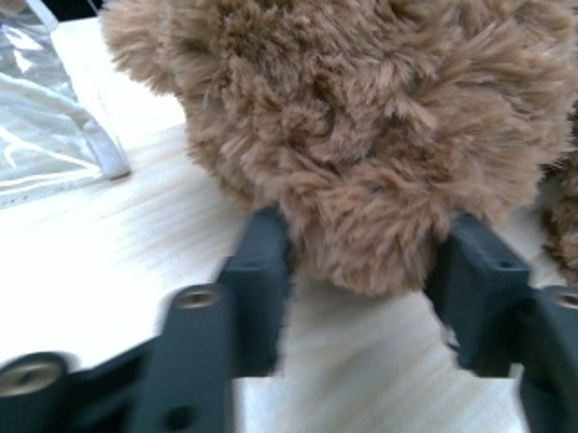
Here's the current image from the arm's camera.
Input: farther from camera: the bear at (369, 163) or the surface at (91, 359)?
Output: surface at (91, 359)
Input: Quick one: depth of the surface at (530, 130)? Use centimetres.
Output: 9.0
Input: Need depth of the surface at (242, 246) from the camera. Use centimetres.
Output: 8.2
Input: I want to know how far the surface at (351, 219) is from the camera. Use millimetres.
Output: 87
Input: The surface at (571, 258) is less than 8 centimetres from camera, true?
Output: No.
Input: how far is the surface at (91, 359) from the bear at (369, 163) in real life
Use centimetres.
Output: 9.9
